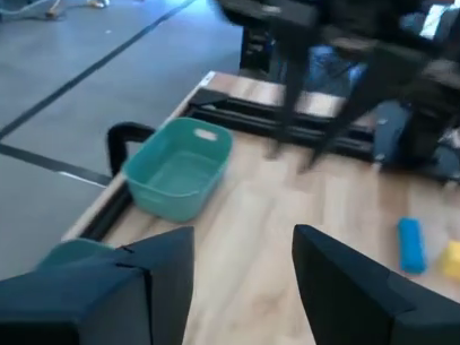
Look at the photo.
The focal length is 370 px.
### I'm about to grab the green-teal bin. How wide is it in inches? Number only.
4.6

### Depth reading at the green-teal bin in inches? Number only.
21.2

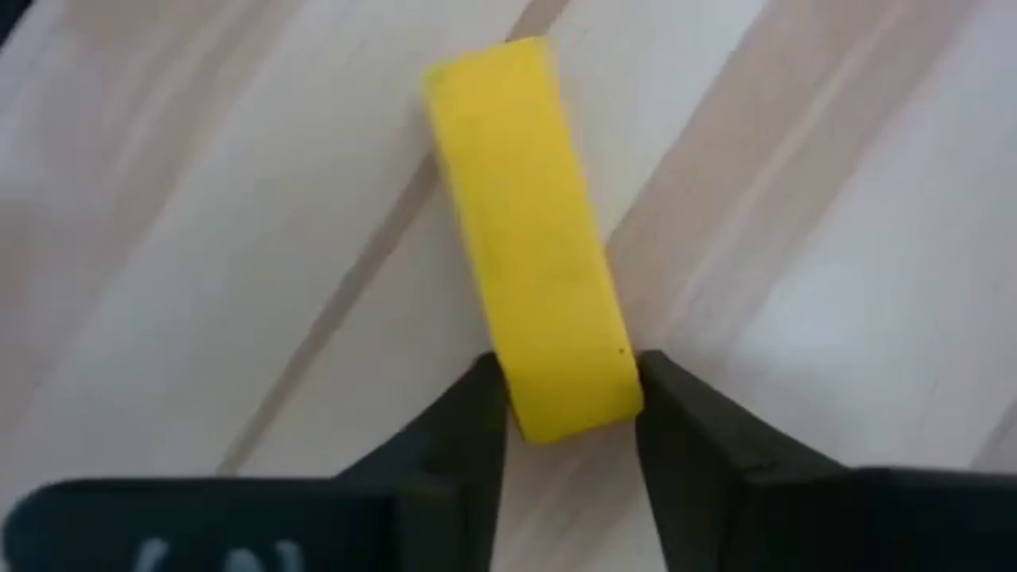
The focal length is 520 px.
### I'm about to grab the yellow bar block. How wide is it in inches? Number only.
0.9

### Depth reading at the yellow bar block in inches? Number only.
3.6

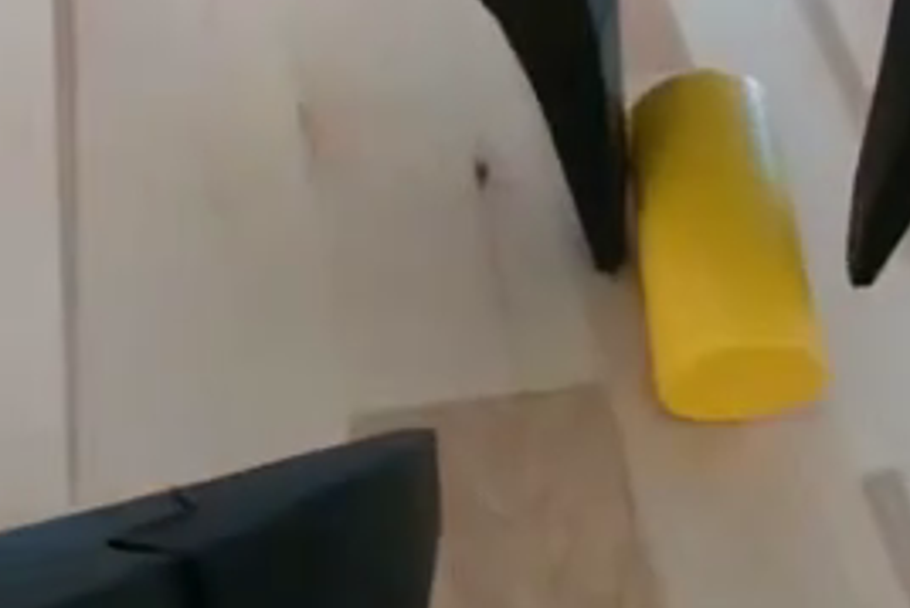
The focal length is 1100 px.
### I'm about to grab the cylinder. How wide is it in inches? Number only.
1.2

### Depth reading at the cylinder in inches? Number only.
7.5

